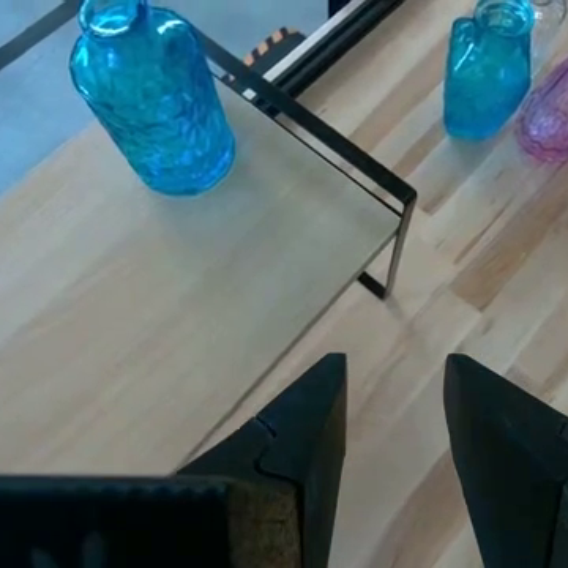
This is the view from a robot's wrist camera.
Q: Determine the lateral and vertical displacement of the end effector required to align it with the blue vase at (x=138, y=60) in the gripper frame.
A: The sideways and vertical offset from the gripper's axis to the blue vase at (x=138, y=60) is 0.112 m left and 0.074 m up.
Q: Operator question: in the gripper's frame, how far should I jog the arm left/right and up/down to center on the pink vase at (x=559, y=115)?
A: The in-plane displacement from the gripper axis to the pink vase at (x=559, y=115) amounts to 0.169 m right and 0.045 m up.
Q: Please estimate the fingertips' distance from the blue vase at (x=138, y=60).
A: The fingertips are 0.210 m from the blue vase at (x=138, y=60).
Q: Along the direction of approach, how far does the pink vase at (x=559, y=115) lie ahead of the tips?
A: The pink vase at (x=559, y=115): 0.383 m.
